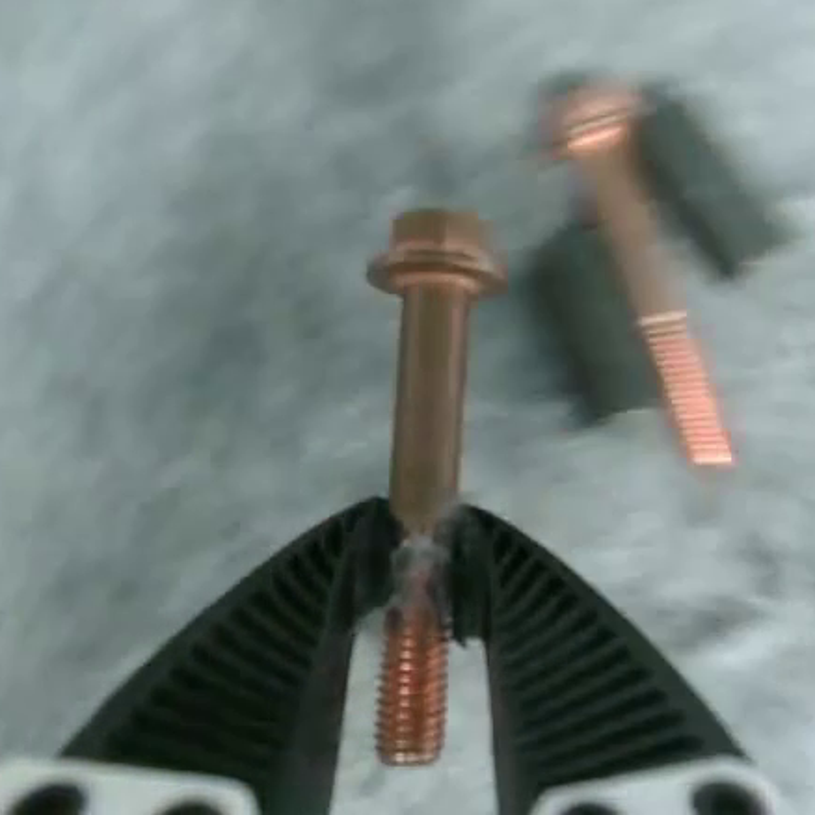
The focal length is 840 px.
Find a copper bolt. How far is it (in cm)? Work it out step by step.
Location: (590, 121)
Endpoints: (584, 85), (674, 423)
Span in the image = √((674 - 584)² + (423 - 85)²) = 350 px
Physical span ≈ 7.0 cm
Depth = focal length × physical span / span in the image = 840 × 7.0 / 350 = 16.8 cm
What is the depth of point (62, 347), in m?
0.150
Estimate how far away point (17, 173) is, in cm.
15.4
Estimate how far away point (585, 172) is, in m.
0.160
